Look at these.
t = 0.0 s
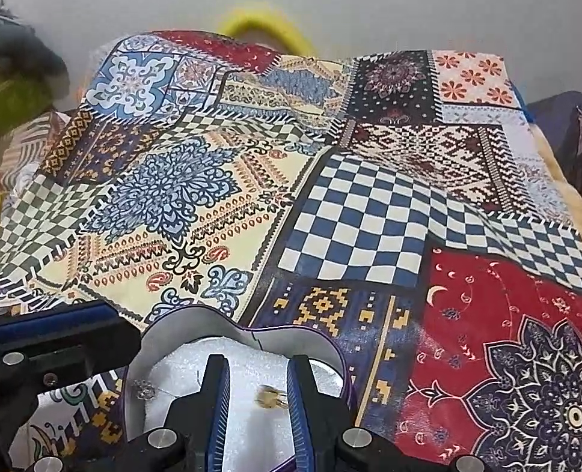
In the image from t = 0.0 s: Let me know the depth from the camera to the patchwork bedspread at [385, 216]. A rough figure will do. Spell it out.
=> twenty-five centimetres
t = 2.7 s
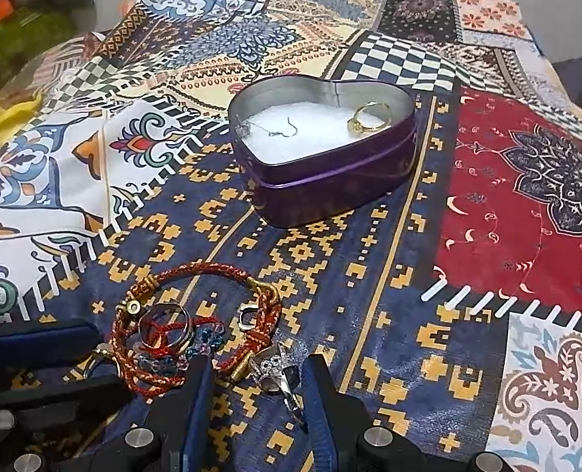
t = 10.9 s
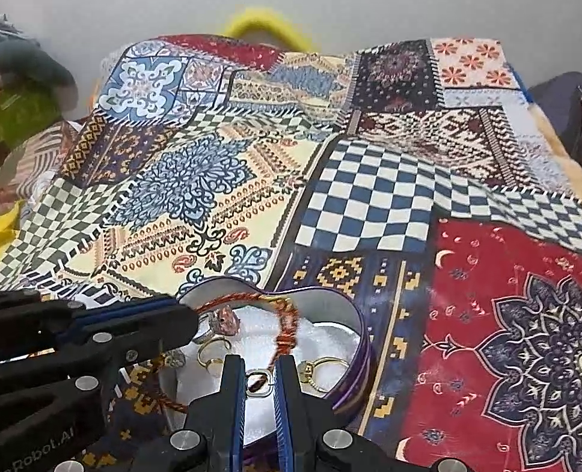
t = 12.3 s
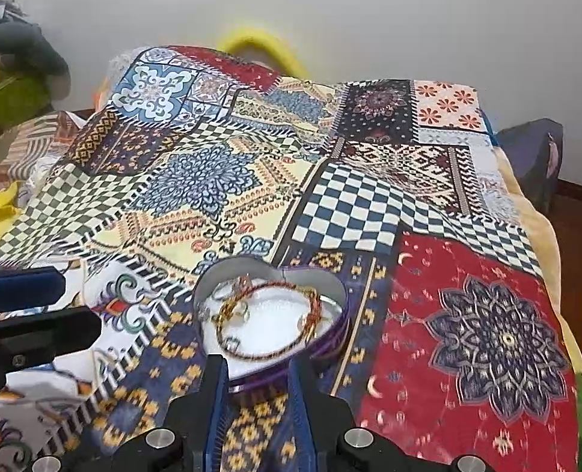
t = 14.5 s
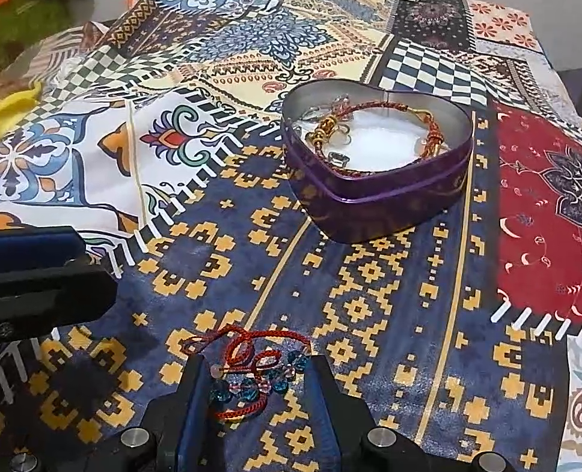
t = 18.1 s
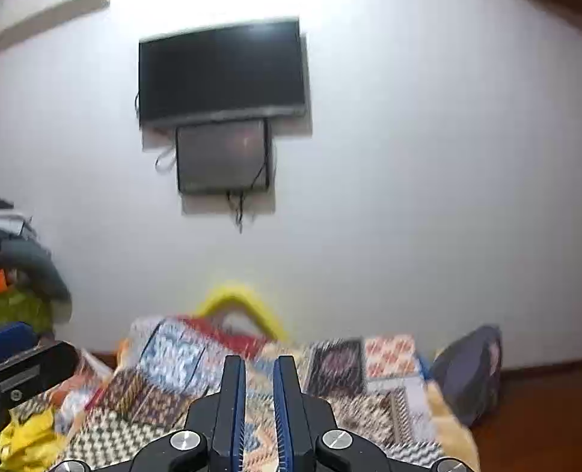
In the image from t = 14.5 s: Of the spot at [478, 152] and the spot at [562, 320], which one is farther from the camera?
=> the spot at [478, 152]
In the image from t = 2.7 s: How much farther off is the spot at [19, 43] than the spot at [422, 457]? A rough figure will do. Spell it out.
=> one hundred four centimetres
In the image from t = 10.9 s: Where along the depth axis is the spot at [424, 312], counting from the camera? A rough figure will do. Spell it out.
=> eighteen centimetres
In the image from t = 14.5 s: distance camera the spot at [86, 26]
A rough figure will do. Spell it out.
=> eighty-two centimetres
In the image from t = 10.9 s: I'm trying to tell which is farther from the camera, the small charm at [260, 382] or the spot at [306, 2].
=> the spot at [306, 2]
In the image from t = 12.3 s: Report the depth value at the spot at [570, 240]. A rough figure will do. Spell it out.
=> one hundred twenty-three centimetres
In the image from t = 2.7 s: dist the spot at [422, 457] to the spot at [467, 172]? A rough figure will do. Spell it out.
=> sixteen centimetres
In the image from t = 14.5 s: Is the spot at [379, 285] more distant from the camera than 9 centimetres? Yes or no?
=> yes
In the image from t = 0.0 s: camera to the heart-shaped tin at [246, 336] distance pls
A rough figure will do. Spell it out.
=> sixteen centimetres
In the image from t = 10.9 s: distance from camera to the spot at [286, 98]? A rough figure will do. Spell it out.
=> forty-nine centimetres
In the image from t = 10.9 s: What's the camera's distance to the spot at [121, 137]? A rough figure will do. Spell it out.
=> fifty centimetres
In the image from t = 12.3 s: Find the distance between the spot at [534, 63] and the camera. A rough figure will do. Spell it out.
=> one hundred twelve centimetres
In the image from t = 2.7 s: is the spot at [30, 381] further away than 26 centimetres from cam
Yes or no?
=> no
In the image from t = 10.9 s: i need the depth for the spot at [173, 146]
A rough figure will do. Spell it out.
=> forty-three centimetres
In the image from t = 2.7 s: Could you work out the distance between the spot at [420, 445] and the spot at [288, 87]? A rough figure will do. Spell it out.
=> twenty centimetres
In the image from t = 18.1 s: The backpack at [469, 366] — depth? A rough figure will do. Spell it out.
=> one hundred thirty-six centimetres
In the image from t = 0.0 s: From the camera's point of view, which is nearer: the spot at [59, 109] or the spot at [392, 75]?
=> the spot at [392, 75]
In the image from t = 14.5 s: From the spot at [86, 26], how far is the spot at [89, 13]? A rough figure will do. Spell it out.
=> eighty centimetres
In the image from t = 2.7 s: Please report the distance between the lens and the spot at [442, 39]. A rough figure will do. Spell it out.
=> fifty centimetres
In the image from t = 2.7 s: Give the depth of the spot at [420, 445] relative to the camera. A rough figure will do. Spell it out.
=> nine centimetres
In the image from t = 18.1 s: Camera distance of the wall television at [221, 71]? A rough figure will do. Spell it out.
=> one hundred forty-seven centimetres
